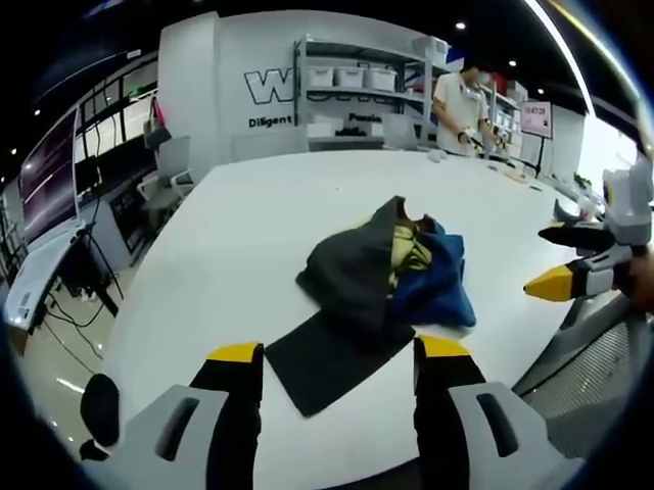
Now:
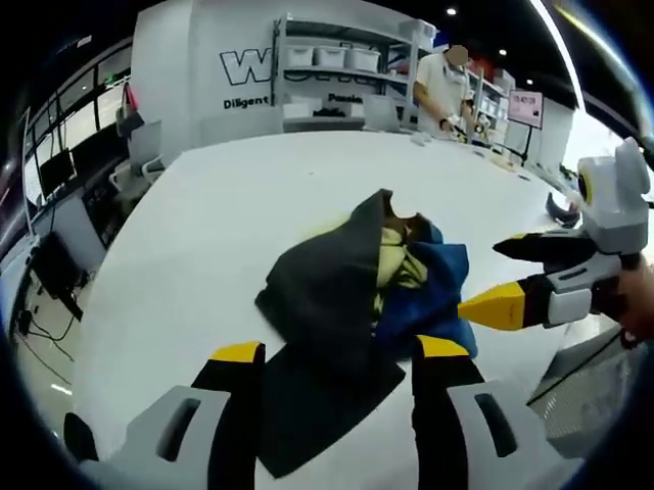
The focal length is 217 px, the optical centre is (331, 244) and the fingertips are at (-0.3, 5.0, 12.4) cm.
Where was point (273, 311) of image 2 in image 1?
[311, 285]
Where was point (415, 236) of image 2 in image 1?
[422, 230]
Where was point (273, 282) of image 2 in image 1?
[311, 263]
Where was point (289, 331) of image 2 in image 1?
[323, 299]
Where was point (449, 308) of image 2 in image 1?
[449, 283]
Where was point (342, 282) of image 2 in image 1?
[365, 263]
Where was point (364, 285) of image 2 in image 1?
[381, 267]
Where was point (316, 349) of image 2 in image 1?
[342, 313]
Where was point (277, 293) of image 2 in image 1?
[314, 272]
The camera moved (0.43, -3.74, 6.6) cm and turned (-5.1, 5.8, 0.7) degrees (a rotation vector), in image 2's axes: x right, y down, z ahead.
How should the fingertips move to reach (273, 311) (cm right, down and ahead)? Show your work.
In image 1: (311, 285)
Lens distortion: small
With the camera's turn undone = (311, 285) rotated by (5.1, -5.8, -0.7) degrees = (289, 266)
Disparity in y = 266 - 311 = -45 px
Pixels from centre = 266 - 244 = 22 px
Depth = (focal length * move down - pixels from centre * move ahead) / disparity = (217 * (-3.74) - 22 * 6.6) / (-45) = (-811.58 - 145.2) / (-45) = -956.78 / (-45) = 21.3 cm
Right of the camera: about -6.1 cm
Down from the camera: about 7.0 cm
From the fingertips = (right, down, depth) - fingertips = (-6.1, 7.0, 21.3) - (-0.3, 5.0, 12.4) = (-5.8, 2.0, 8.9) cm
Between the fingers? no
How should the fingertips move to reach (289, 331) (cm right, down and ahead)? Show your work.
In image 1: (323, 299)
Lens distortion: too large to triangulate
Estimated depth: about 18.1 cm
Right of the camera: about -3.8 cm
Down from the camera: about 7.7 cm
From the fingertips = (right, down, depth) - fingertips = (-3.8, 7.7, 18.1) - (-0.3, 5.0, 12.4) = (-3.5, 2.7, 5.7) cm
Between the fingers? no
